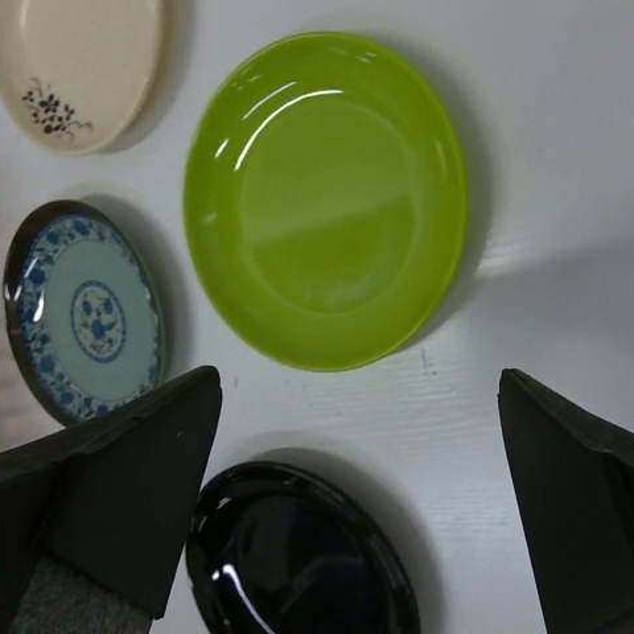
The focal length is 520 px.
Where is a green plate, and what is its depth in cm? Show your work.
Pixel: (326, 181)
Endpoints: (324, 33), (324, 370)
Span in pixels = 370 - 33 = 337 px
Actual span ~ 14.9 cm
Depth = focal length * actual span / span in pixels = 520 * 14.9 / 337 = 23.0 cm
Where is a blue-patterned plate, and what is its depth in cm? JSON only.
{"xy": [85, 333], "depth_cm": 34.0}
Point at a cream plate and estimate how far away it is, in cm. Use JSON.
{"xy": [73, 62], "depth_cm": 30.8}
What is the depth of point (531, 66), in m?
0.200
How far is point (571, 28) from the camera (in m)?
0.192
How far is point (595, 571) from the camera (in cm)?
8.2
